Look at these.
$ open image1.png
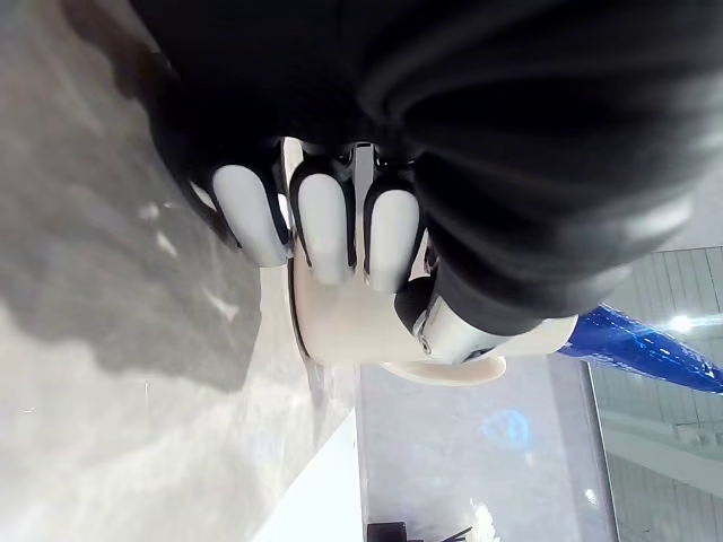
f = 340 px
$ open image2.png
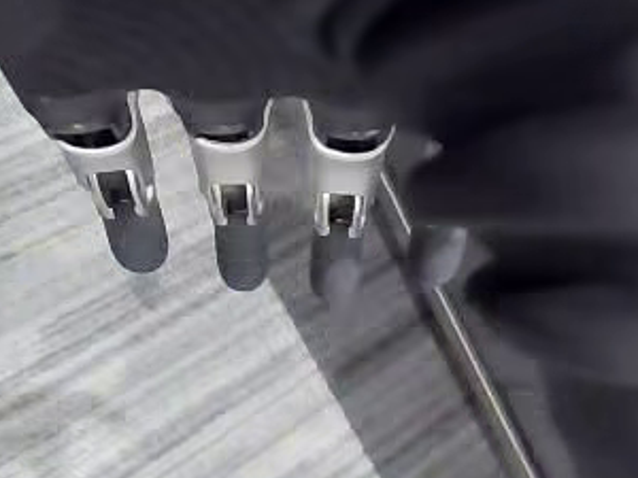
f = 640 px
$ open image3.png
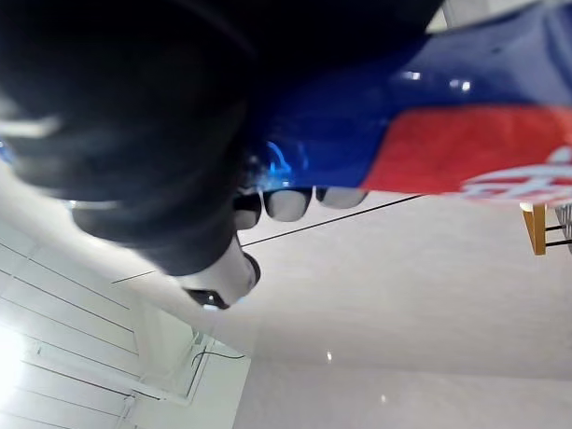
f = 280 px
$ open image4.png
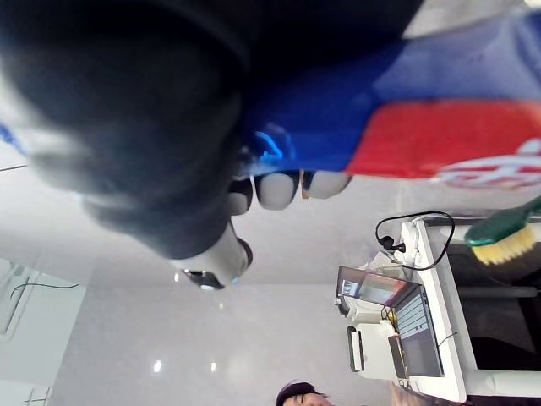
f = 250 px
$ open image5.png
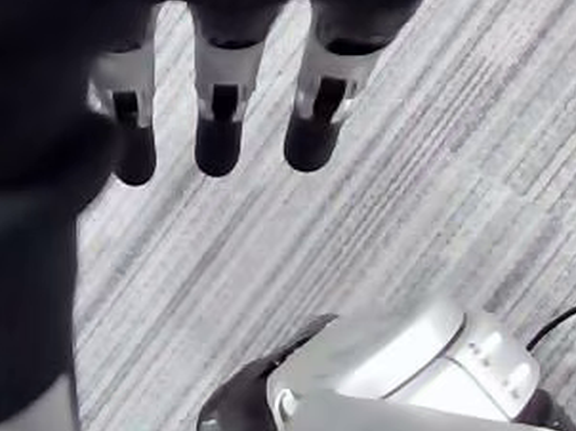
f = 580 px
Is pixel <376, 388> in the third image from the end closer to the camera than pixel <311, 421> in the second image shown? Nope
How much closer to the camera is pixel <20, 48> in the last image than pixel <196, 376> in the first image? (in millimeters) 37
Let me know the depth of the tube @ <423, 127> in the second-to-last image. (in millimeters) 63
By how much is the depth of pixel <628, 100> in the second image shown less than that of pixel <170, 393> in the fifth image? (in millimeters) 533
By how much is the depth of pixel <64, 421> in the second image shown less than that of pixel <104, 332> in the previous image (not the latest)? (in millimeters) 1097
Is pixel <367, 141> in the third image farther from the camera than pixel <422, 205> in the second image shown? Yep
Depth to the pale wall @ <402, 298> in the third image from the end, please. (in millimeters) 931
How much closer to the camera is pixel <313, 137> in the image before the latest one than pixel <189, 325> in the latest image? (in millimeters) 506
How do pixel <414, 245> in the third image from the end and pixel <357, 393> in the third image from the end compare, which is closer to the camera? pixel <414, 245> in the third image from the end
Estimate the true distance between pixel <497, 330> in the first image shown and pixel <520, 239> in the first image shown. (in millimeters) 24
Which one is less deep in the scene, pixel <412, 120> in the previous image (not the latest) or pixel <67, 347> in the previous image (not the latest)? pixel <412, 120> in the previous image (not the latest)
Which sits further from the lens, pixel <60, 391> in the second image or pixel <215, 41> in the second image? pixel <60, 391> in the second image
